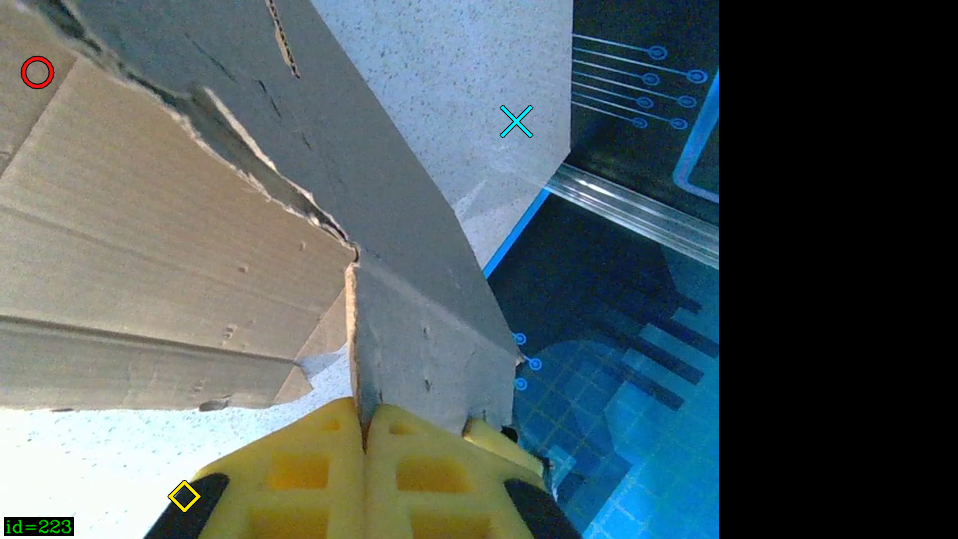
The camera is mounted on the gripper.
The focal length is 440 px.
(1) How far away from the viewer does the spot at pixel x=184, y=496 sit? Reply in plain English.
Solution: That's 0.058 m.
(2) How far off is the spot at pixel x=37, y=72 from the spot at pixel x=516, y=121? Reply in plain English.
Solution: 0.437 m
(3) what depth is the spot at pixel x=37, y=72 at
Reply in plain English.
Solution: Roughly 0.162 m from the viewpoint.
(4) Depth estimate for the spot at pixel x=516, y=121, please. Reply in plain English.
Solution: 0.475 m or so.
